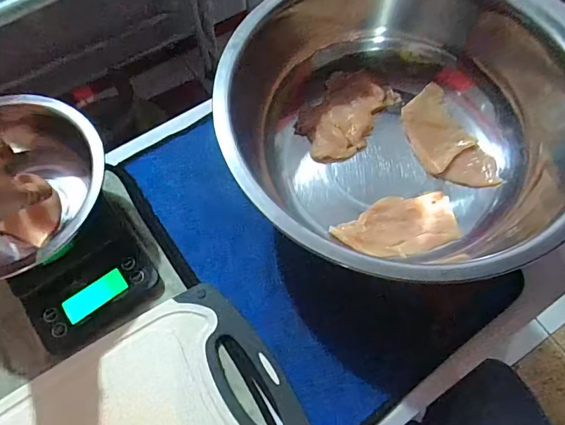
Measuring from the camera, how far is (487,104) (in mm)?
485

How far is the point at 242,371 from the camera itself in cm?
42.4

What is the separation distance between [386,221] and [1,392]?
42.3 centimetres

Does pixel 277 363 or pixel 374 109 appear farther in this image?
pixel 374 109

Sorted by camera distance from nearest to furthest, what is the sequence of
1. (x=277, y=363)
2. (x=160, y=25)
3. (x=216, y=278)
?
1. (x=277, y=363)
2. (x=216, y=278)
3. (x=160, y=25)

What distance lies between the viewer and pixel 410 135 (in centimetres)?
52.9

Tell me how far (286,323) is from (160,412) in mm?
144

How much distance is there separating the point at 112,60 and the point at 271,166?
0.860m

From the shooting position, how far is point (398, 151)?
20.58 inches

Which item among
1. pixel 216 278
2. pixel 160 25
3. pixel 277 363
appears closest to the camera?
pixel 277 363

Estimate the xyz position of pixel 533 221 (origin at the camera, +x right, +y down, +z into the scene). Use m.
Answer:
(0.261, 0.009, 0.450)

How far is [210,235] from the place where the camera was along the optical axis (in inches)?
18.93

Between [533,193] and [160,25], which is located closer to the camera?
[533,193]

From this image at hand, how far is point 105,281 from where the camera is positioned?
1.485ft

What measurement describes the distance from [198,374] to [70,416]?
0.402 ft

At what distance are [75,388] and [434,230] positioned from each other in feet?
1.303

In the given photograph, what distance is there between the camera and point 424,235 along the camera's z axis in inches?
18.40

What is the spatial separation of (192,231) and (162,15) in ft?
2.789

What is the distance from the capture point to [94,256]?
461mm

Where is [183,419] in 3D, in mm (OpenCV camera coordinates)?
(-93, 193, 402)

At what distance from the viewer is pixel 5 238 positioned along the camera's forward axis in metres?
0.456

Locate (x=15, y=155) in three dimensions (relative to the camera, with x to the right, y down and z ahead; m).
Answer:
(-0.283, -0.060, 0.458)

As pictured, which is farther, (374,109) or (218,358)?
(374,109)
